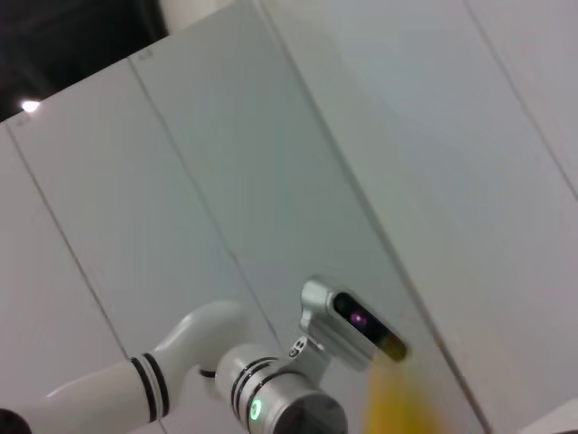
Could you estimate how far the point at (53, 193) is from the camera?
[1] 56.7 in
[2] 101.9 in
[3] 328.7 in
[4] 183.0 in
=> [1] 56.7 in
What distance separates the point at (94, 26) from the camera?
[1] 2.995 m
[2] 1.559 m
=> [1] 2.995 m
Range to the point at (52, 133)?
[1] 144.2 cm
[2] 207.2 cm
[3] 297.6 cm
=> [1] 144.2 cm
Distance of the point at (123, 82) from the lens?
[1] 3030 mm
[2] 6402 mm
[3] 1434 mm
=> [3] 1434 mm
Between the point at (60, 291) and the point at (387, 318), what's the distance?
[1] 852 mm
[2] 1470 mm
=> [1] 852 mm
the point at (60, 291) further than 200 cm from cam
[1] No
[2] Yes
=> [1] No
